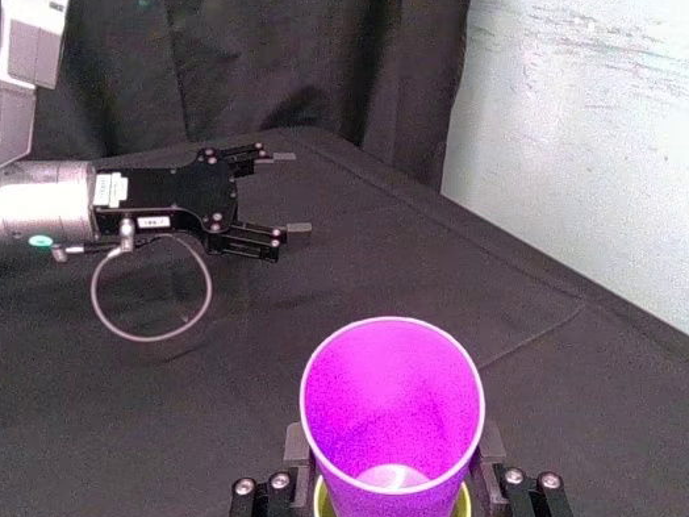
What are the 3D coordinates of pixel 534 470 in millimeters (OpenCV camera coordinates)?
(123, 137, 325)

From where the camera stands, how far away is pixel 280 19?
0.792 m

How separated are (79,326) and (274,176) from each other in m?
0.342

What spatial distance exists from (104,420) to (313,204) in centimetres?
35.9

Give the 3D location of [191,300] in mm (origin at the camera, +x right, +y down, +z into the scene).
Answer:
(-139, 39, 474)

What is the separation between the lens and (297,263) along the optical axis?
1.733 feet

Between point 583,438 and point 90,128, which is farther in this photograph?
point 90,128

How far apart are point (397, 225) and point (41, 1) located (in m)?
0.409

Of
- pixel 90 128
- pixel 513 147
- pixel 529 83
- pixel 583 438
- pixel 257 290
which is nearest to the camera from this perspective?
pixel 583 438

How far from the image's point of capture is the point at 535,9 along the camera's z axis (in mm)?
790

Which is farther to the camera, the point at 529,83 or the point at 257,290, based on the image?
the point at 529,83

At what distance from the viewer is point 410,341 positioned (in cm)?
17.9

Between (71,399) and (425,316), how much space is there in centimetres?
28.7

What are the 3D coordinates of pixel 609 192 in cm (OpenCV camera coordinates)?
(39.3, -9.7, 75.7)

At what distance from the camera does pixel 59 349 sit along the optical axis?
1.372ft

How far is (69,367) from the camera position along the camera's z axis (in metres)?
0.401

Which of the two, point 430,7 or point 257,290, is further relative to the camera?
point 430,7

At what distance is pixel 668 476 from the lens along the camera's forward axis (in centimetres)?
32.1

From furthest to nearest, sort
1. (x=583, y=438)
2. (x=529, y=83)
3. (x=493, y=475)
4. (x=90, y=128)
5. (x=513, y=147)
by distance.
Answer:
(x=513, y=147)
(x=529, y=83)
(x=90, y=128)
(x=583, y=438)
(x=493, y=475)

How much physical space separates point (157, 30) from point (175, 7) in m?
0.042

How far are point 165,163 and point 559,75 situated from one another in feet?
1.967

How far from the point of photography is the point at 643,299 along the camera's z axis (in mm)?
752

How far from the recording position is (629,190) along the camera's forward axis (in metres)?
0.730
